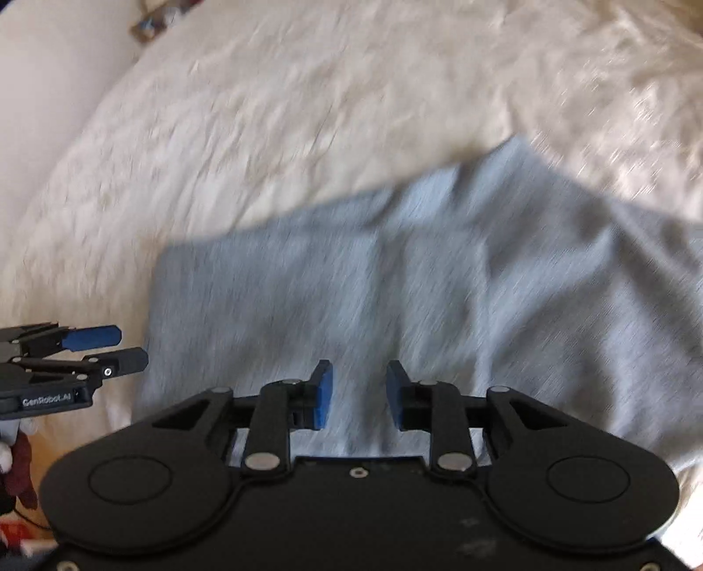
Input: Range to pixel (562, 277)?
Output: Pixel (562, 277) is at a depth of 23.4 centimetres.
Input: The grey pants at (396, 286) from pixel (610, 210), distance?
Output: The grey pants at (396, 286) and pixel (610, 210) sit about 22.5 centimetres from each other.
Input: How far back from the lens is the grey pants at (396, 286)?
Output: From where the picture was taken, the grey pants at (396, 286) is about 26.9 centimetres away.
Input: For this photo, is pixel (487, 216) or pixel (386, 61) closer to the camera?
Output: Measured from the camera, the closer of pixel (487, 216) and pixel (386, 61) is pixel (487, 216).
